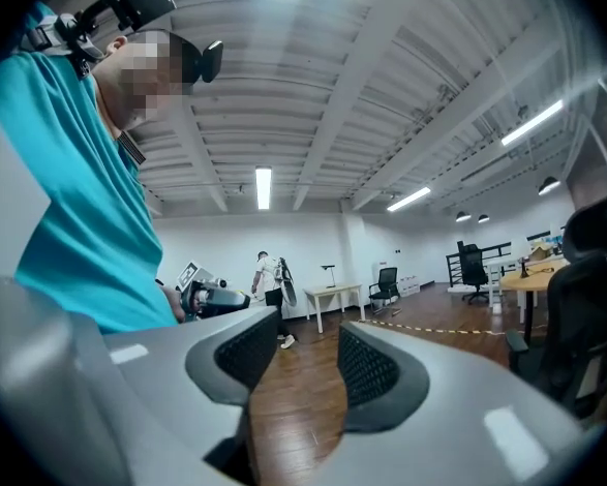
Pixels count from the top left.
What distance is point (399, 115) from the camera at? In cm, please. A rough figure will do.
Its depth is about 169cm.
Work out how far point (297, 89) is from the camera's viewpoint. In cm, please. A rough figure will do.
Somewhere near 141cm.
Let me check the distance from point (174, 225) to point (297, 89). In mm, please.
roughly 4092mm
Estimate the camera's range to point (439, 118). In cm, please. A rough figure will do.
I'd estimate 149cm.
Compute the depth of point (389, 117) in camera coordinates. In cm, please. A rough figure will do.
It's about 176cm away.
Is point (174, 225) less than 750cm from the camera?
yes
